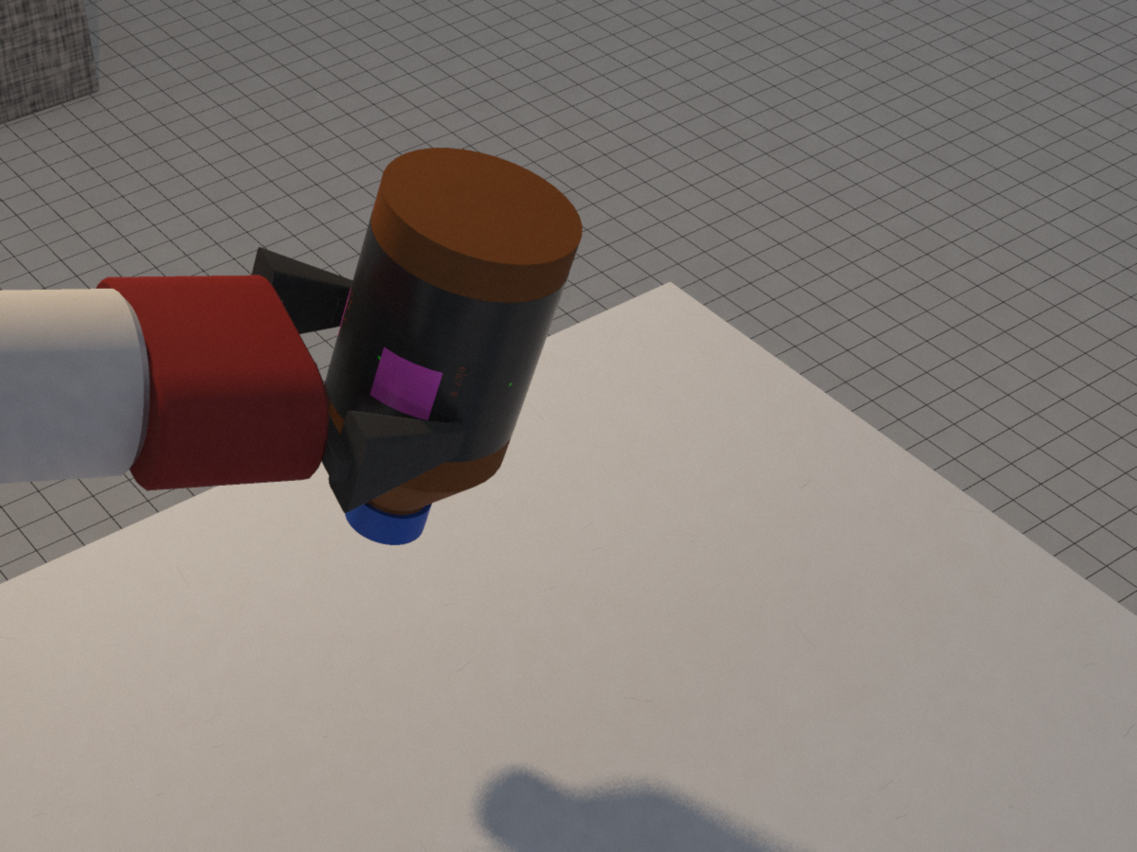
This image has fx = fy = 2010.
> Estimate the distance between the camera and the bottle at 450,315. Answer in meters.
0.65 m.
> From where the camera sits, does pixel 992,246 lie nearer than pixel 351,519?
No.
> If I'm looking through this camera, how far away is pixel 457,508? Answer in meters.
0.87 m.
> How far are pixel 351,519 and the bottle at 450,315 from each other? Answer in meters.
0.12 m.
